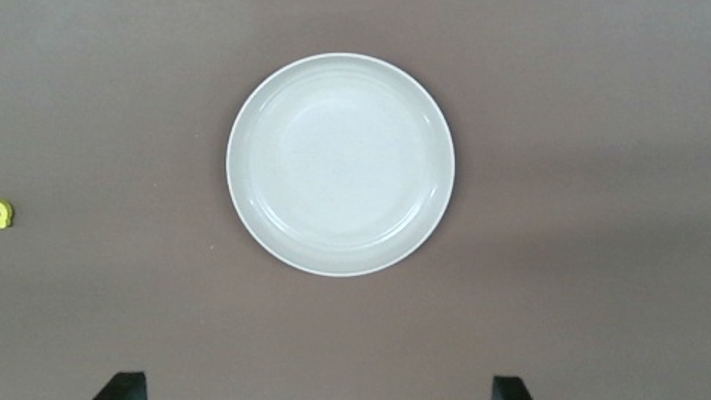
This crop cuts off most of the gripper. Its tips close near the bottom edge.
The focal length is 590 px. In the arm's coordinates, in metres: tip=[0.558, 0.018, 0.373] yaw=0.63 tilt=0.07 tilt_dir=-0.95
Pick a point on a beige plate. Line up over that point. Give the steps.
Beige plate: pixel (341, 161)
Spot straight below the gripper: (347, 166)
Gap right in the picture ≈ -0.005 m
Gap up in the picture ≈ 0.005 m
Picture right, in the arm's axes = (cos(yaw), sin(yaw)) = (cos(0.63), sin(0.63)) = (0.808, 0.589)
Picture up, in the arm's axes = (-sin(yaw), cos(yaw)) = (-0.589, 0.808)
Move = gap right × picture right + gap up × picture up = -0.005 × (0.808, 0.589) + 0.005 × (-0.589, 0.808) = (-0.007, 0.001) m
Target = tip + move = (0.558, 0.018) + (-0.007, 0.001) = (0.551, 0.019) m
Length of the move = √((-0.007)² + 0.001²) = 0.007 m
Lined up before moving (within 0.02 m)? 0.007 < 0.02, so yes
